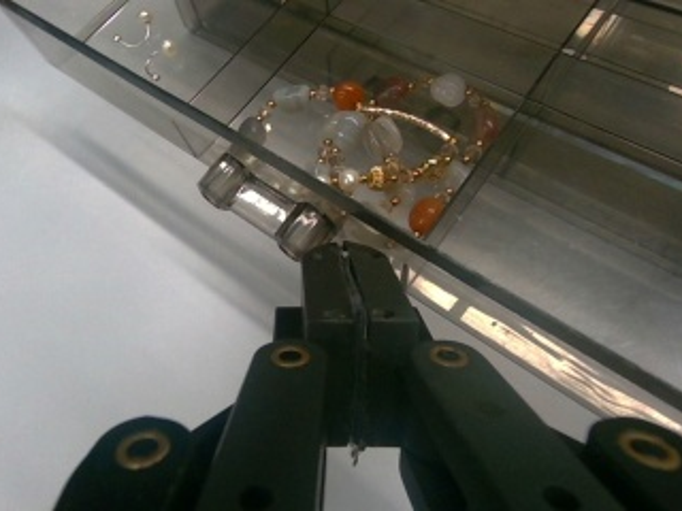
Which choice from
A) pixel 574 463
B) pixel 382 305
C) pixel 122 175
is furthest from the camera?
pixel 122 175

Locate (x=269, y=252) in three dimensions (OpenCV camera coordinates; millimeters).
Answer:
(-25, -1, 158)

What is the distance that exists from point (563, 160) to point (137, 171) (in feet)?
0.514

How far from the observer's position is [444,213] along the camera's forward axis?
15.5cm

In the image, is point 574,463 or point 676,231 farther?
point 676,231

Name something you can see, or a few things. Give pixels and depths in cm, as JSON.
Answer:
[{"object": "drawer", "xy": [531, 192], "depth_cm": 16.1}]

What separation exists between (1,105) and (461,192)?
0.667 feet

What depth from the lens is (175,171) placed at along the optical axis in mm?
175

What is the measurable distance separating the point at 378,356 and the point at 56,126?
0.186 meters

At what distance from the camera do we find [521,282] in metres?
0.148

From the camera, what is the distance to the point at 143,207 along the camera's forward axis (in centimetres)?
16.9

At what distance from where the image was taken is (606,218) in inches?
6.07

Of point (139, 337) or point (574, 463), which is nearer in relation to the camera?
point (574, 463)

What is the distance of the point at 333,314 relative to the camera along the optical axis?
0.077 meters

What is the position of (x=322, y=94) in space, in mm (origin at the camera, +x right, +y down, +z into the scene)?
(-8, -64, 185)

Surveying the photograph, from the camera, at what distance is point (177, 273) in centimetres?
15.7

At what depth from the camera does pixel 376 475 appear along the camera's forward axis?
128 millimetres

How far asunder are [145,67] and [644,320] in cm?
21.2
